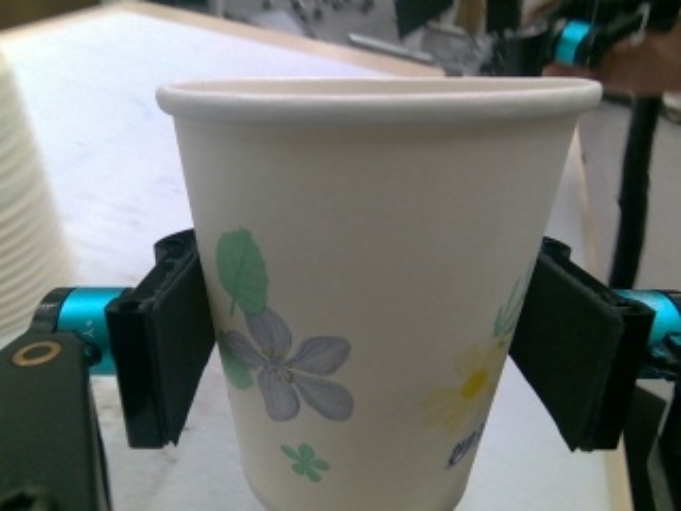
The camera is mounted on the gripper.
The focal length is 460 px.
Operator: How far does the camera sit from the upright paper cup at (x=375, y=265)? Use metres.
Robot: roughly 0.058 metres
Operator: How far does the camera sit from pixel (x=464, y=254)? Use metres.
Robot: roughly 0.059 metres
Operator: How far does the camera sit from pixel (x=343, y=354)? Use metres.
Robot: roughly 0.065 metres
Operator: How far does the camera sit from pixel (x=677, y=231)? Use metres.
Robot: roughly 1.417 metres
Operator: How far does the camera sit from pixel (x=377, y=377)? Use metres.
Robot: roughly 0.067 metres
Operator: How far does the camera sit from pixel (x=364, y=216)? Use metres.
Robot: roughly 0.055 metres
